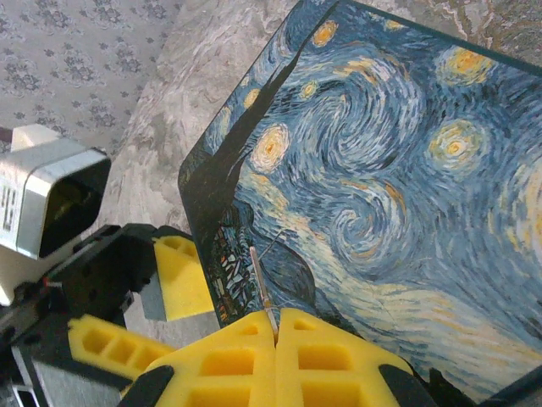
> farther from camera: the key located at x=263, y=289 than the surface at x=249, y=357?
Yes
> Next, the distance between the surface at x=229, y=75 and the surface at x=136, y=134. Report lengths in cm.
They're about 24.0 cm apart.
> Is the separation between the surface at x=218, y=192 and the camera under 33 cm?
Yes
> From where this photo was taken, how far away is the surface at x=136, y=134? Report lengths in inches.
It's roughly 20.9 in from the lens.
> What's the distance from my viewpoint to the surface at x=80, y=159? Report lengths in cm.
14.4 cm.
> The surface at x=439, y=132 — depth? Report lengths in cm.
Roughly 9.2 cm.
